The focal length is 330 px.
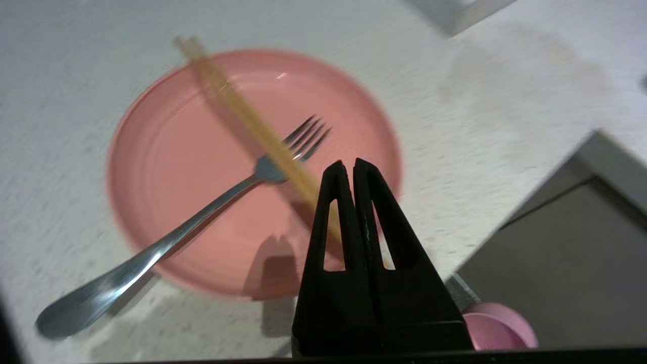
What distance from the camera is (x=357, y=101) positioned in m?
0.27

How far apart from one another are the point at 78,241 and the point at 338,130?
0.638 feet

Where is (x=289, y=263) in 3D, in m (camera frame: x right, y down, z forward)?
(-0.020, 0.048, 0.215)

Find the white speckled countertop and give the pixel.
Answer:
[479,117]

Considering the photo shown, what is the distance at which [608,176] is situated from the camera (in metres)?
0.36

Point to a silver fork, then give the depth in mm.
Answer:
(201, 217), 209 mm

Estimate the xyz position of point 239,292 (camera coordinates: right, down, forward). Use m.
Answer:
(-0.047, 0.060, 0.192)

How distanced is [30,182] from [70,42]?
0.14 metres

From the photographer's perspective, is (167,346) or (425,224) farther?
(425,224)

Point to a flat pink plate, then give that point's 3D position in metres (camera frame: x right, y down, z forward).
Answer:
(177,223), at (-0.097, 0.022, 0.221)

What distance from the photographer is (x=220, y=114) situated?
0.847 ft

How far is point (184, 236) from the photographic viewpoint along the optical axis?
202 millimetres

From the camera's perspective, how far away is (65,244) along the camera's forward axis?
0.20 m

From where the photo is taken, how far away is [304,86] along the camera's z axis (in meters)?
0.27

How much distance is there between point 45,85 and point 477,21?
0.44m

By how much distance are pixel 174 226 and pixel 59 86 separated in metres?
0.16

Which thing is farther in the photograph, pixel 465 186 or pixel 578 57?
pixel 578 57

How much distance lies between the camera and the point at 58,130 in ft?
0.80

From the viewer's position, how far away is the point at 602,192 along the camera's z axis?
1.240 ft

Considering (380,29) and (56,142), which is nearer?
(56,142)
